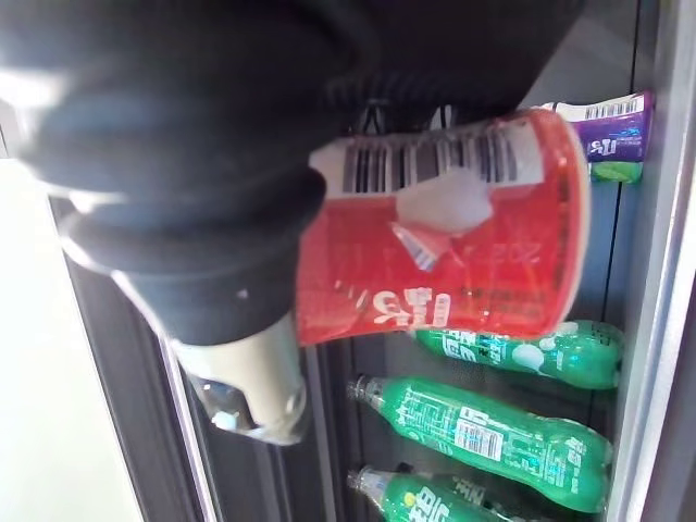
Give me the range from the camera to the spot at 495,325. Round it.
8 cm
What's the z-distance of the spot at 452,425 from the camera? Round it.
27 cm
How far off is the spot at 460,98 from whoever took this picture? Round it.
7 cm
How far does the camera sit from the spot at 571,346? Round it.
28 cm
